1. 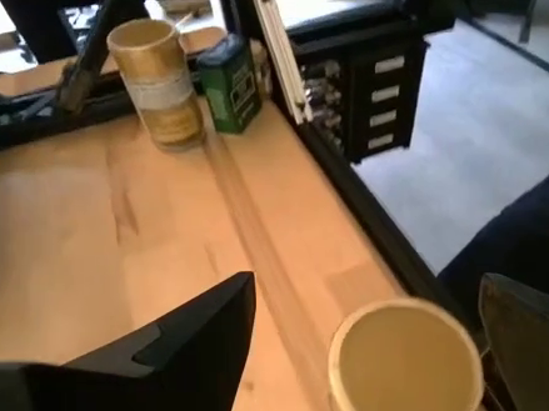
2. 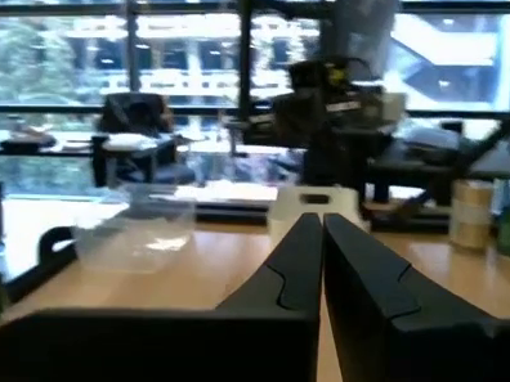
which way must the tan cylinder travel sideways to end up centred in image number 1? right
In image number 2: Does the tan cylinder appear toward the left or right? right
